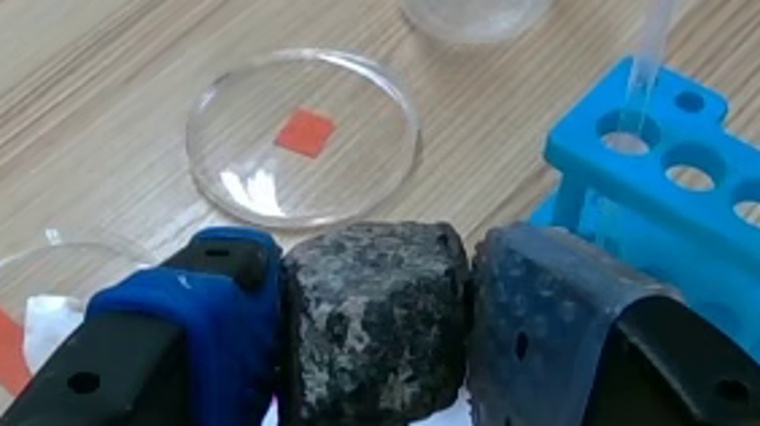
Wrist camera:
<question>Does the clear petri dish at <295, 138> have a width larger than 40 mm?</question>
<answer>Yep</answer>
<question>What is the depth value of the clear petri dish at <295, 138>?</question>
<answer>426 mm</answer>
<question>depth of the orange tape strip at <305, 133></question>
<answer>426 mm</answer>
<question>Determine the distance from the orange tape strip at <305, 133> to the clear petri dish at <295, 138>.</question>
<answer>5 mm</answer>
